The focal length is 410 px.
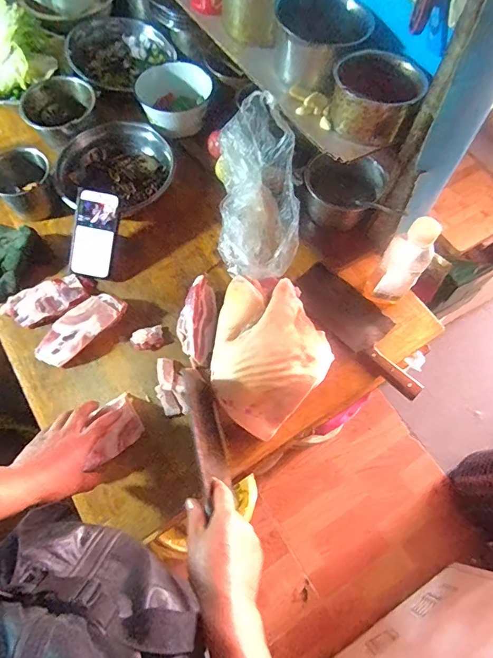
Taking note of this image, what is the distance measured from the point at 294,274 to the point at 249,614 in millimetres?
545

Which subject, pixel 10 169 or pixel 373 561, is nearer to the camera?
pixel 10 169

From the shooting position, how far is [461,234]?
81.3 cm

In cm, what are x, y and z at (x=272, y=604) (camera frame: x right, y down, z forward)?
(8.1, 85.2, 126.2)

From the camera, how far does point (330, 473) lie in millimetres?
1387

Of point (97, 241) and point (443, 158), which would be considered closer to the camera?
point (443, 158)

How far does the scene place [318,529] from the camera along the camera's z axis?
4.370ft

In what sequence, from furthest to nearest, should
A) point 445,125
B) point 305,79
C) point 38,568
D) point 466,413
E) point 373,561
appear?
point 466,413, point 373,561, point 305,79, point 445,125, point 38,568

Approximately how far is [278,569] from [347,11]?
4.689 feet

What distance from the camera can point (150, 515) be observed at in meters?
0.62

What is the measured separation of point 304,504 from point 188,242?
0.99 metres

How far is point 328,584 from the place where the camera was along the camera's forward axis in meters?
1.26

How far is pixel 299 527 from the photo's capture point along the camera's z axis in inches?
52.75

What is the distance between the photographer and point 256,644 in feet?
1.37

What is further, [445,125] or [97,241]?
[97,241]

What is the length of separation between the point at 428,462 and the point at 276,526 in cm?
55.4

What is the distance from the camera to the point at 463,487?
4.206 ft

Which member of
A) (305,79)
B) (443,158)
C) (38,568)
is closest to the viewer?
(38,568)

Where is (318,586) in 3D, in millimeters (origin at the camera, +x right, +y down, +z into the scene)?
(223, 799, 1265)

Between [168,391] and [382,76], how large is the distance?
0.64m

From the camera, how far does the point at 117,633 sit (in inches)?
13.88

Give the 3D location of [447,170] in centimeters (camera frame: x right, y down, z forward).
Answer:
(30.9, -24.4, 62.8)

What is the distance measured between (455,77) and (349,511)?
1.23 m
